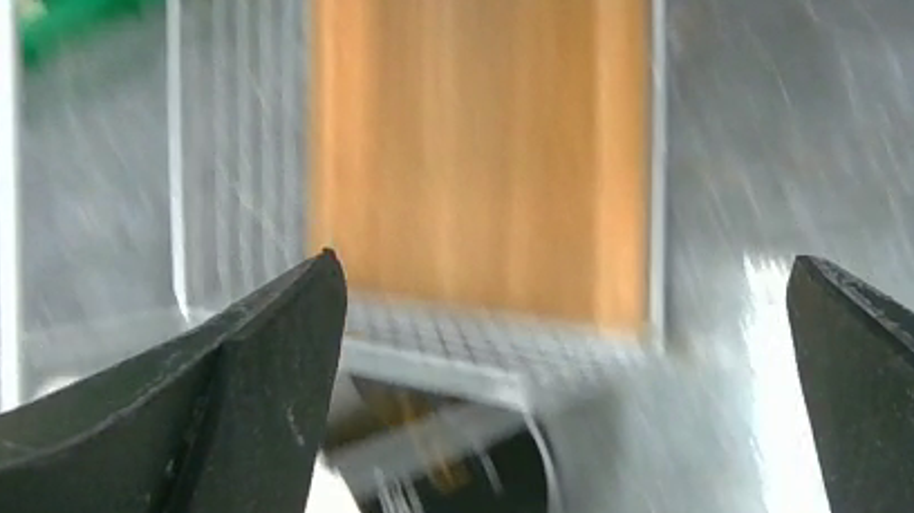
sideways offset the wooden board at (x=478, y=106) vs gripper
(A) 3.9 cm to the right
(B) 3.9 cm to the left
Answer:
(B) 3.9 cm to the left
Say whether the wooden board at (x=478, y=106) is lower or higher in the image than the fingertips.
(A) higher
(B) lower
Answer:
(A) higher
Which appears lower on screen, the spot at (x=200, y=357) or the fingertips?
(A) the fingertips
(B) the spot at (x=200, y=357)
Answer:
(B) the spot at (x=200, y=357)
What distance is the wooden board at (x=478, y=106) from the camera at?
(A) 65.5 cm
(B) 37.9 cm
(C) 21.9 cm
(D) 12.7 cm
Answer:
(B) 37.9 cm
